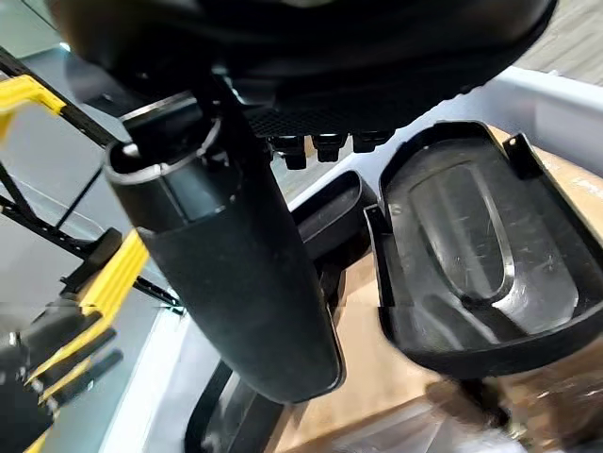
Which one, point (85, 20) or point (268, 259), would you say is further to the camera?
point (268, 259)

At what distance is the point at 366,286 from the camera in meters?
0.33

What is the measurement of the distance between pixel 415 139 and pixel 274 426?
1.120 feet

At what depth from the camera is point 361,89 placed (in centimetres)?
6.0

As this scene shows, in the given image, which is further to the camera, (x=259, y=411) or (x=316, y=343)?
(x=259, y=411)

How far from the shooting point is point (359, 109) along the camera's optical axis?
0.07m

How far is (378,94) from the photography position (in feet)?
0.20

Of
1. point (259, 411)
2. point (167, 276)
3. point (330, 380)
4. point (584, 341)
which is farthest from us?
point (259, 411)

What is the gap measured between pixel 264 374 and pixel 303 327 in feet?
0.06

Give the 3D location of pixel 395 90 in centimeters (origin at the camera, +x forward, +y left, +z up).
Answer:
(6.1, -2.0, 3.1)

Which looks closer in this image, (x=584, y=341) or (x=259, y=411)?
(x=584, y=341)

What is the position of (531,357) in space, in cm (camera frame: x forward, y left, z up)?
(12.8, -10.3, -5.5)

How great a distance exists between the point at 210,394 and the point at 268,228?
14.19 inches

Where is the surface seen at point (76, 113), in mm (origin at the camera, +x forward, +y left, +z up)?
(756, 596, 323)

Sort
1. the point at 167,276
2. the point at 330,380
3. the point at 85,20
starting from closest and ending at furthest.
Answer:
the point at 85,20
the point at 167,276
the point at 330,380

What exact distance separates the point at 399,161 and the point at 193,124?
303mm

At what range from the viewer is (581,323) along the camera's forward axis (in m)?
0.12

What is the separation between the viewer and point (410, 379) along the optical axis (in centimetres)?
22.9

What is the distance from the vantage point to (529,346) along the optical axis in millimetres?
125

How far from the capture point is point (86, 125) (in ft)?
2.49

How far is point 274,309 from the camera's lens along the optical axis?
7.4cm
